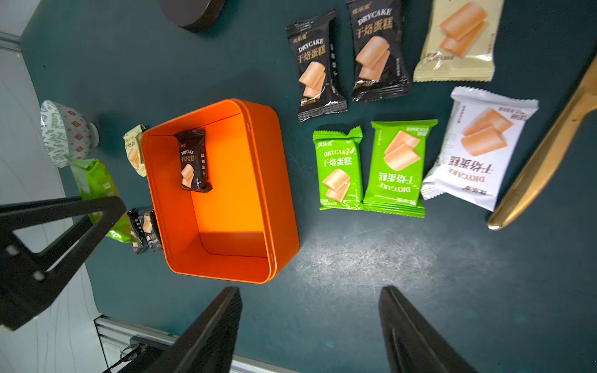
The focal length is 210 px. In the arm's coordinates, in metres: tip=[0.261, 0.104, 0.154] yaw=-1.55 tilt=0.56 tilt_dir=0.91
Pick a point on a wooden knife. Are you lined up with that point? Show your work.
Wooden knife: at (543, 154)
Going straight down, the gripper lands at: (366, 219)
Gap right in the picture ≈ 0.126 m
Gap up in the picture ≈ 0.064 m
Picture right, in the arm's axes = (cos(yaw), sin(yaw)) = (cos(-1.55), sin(-1.55)) = (0.021, -1.000)
Picture up, in the arm's axes = (-sin(yaw), cos(yaw)) = (1.000, 0.021)
Move = gap right × picture right + gap up × picture up = 0.126 × (0.021, -1.000) + 0.064 × (1.000, 0.021) = (0.067, -0.125) m
Goal = tip + move = (0.261, 0.104) + (0.067, -0.125) = (0.328, -0.021) m
Length of the move = √(0.067² + (-0.125)²) = 0.142 m
Lined up (within 0.02 m)? 0.142 ≥ 0.02, so no
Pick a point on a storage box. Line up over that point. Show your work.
Storage box: at (232, 194)
Going straight down, the gripper lands at: (366, 219)
Gap right in the picture ≈ -0.187 m
Gap up in the picture ≈ 0.012 m
Picture right, in the arm's axes = (cos(yaw), sin(yaw)) = (cos(-1.55), sin(-1.55)) = (0.021, -1.000)
Picture up, in the arm's axes = (-sin(yaw), cos(yaw)) = (1.000, 0.021)
Move = gap right × picture right + gap up × picture up = -0.187 × (0.021, -1.000) + 0.012 × (1.000, 0.021) = (0.008, 0.187) m
Goal = tip + move = (0.261, 0.104) + (0.008, 0.187) = (0.269, 0.291) m
Length of the move = √(0.008² + 0.187²) = 0.187 m
Lined up before moving (within 0.02 m)? 0.187 ≥ 0.02, so no
